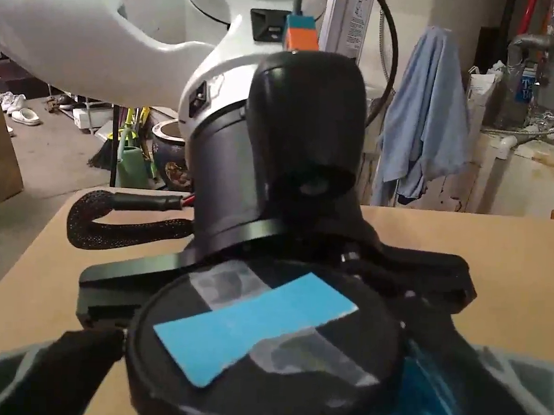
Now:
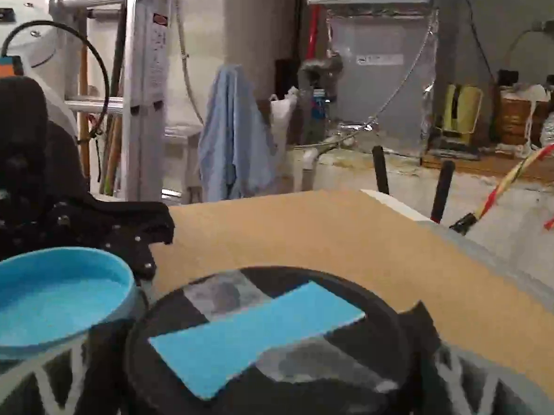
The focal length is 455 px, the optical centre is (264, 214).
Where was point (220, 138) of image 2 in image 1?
[413, 108]
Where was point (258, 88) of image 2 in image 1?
[463, 58]
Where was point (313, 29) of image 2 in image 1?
out of view
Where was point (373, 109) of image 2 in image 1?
out of view
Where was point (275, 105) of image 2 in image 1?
[476, 79]
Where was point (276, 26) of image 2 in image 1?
out of view
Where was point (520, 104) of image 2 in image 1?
out of view
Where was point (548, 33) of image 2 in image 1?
out of view
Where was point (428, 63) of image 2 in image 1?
out of view
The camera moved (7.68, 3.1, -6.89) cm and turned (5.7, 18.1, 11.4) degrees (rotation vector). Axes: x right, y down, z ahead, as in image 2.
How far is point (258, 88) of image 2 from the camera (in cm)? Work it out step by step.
In image 1: (463, 58)
Lens distortion: too large to triangulate
Depth ≈ 170.3 cm
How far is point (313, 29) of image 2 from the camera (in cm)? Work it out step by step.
In image 1: out of view, so can't triangulate
Depth ≈ 169.8 cm
